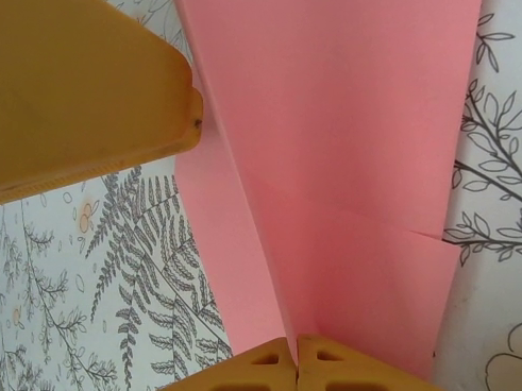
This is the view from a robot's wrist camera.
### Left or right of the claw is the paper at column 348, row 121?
right

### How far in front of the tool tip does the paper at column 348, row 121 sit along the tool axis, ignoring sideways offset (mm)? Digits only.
28

